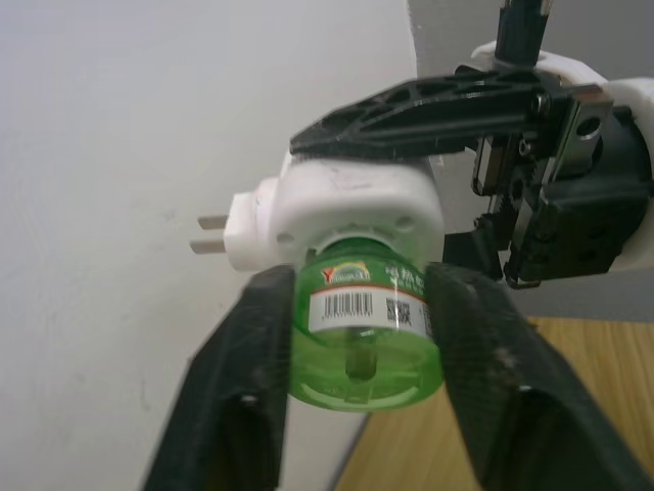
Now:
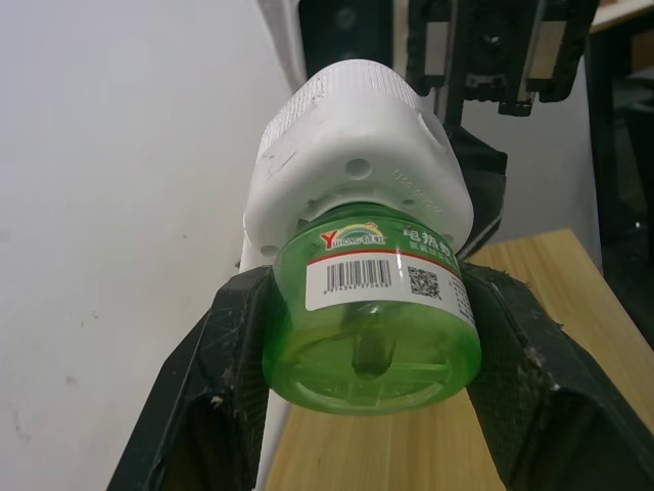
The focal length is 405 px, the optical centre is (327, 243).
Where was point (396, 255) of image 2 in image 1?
moved
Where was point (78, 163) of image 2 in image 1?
[226, 158]
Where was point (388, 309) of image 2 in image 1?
moved
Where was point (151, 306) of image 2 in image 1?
hidden
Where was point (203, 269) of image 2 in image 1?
hidden
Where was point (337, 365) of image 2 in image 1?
on the gripper
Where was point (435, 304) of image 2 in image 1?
moved
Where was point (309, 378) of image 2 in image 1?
on the gripper
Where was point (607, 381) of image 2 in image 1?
on the gripper
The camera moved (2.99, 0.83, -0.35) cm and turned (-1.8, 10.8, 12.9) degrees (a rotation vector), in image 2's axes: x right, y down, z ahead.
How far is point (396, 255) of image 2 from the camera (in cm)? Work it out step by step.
In image 1: it moved, so can't triangulate
Depth ≈ 7.3 cm
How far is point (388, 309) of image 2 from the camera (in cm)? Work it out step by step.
In image 1: it moved, so can't triangulate
Depth ≈ 6.7 cm
